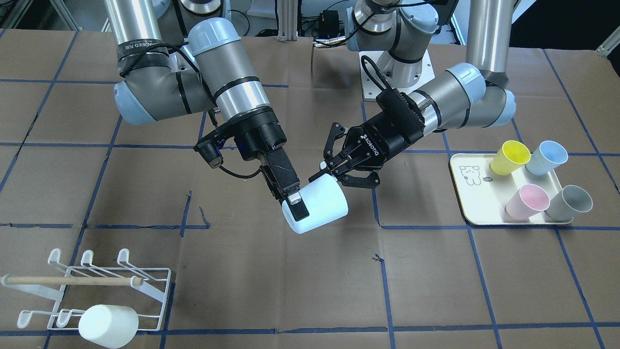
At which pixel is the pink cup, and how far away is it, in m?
(531, 199), 0.880 m
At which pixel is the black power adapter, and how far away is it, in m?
(331, 25), 2.218 m
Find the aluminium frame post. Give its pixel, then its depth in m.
(287, 9), 1.093 m
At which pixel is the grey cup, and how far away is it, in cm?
(571, 201), 88.2 cm
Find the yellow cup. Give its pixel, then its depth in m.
(512, 155), 0.935 m
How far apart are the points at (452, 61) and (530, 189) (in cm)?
54.9
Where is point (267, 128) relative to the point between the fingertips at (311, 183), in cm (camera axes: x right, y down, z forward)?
-6.6, -8.2, -4.9
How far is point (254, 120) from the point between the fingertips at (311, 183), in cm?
13.6
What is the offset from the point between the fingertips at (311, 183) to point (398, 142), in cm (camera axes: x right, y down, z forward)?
13.9, -6.6, -0.9
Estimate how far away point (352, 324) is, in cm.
74.5
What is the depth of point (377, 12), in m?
0.85
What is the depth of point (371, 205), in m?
0.90
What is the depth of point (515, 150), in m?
0.94
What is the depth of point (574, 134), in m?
1.05
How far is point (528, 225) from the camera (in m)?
0.89
